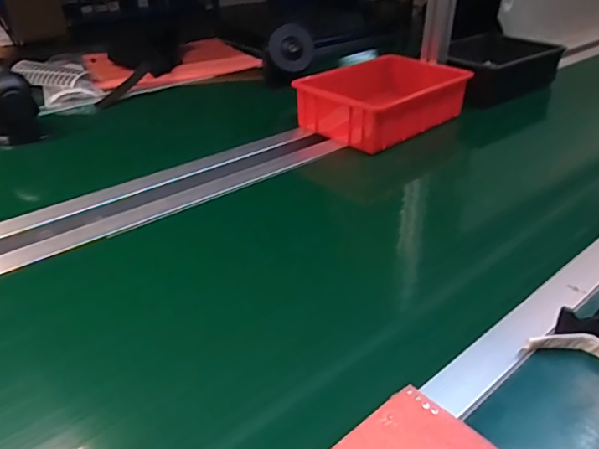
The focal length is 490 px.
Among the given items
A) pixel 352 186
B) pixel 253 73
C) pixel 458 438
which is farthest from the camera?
pixel 253 73

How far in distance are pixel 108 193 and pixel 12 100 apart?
0.267 metres

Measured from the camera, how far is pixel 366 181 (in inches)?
35.94

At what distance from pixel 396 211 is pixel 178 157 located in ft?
1.933

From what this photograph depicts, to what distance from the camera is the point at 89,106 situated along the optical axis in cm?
106.6

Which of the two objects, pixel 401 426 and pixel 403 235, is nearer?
pixel 401 426

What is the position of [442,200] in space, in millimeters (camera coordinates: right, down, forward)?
(437, -74, 1507)

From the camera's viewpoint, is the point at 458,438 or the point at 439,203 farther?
the point at 439,203

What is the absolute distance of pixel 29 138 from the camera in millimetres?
880

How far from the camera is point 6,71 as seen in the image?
0.828 m

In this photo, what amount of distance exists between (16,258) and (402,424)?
472mm

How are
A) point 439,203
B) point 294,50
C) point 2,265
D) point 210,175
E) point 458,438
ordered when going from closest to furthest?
1. point 458,438
2. point 2,265
3. point 210,175
4. point 294,50
5. point 439,203

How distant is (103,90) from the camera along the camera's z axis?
1.083 metres

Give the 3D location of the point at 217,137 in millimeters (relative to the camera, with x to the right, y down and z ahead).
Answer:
(-226, -239, 1353)

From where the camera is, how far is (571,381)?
42.6cm

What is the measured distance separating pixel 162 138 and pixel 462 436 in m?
1.081

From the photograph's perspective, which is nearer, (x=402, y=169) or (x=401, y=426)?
(x=401, y=426)

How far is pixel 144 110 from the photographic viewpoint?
46.87 inches

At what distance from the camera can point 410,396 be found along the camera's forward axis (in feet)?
1.289

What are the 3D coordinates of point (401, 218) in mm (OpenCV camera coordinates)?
(265, -17, 1280)

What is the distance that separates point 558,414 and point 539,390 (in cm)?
2.3

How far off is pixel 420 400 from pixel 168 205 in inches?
17.77

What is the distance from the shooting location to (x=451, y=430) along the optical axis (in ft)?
1.206
